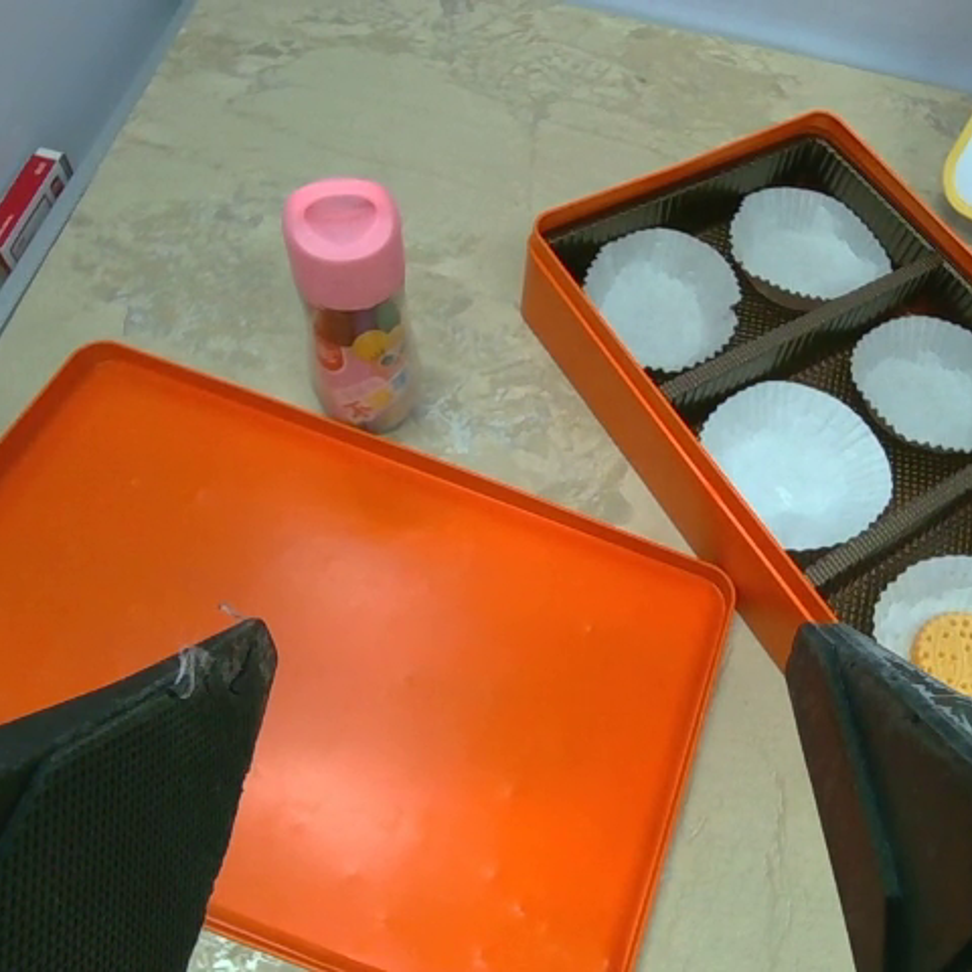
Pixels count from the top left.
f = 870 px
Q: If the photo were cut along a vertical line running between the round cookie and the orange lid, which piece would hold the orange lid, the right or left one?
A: Left.
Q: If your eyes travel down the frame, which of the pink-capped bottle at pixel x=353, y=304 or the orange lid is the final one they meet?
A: The orange lid.
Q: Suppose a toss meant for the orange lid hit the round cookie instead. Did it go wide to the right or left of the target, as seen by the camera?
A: Right.
